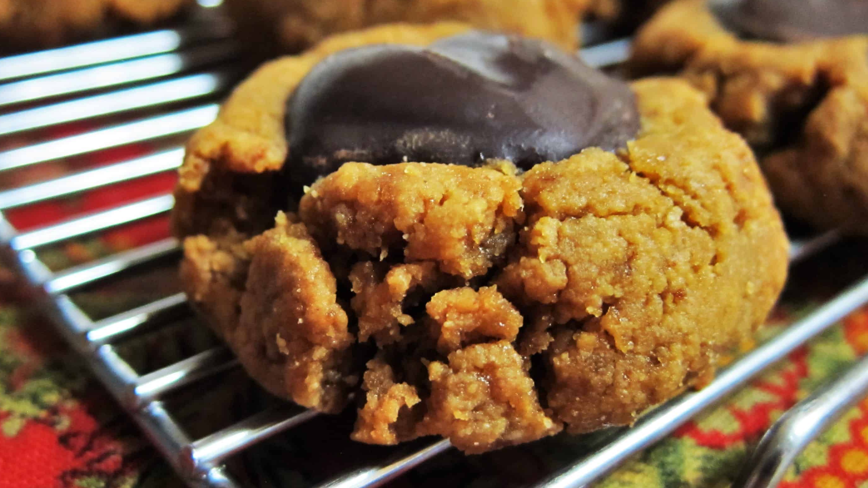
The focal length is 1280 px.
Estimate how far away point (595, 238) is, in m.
0.103
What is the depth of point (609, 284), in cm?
10.2
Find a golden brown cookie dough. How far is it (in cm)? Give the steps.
Location: (479, 265)
Edges: (187, 256), (780, 279)
Span in the image = sqrt((780 - 187)**2 + (279 - 256)**2) = 593 px
Real span ~ 4.8 cm
Distance from the camera = focal length * real span / span in the image = 1280 * 4.8 / 593 = 10.4 cm
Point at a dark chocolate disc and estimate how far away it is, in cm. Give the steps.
Location: (453, 107)
Edges: (288, 114), (631, 96)
Span in the image = sqrt((631 - 288)**2 + (114 - 96)**2) = 343 px
Real span ~ 3.0 cm
Distance from the camera = focal length * real span / span in the image = 1280 * 3.0 / 343 = 11.2 cm
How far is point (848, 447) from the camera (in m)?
0.120
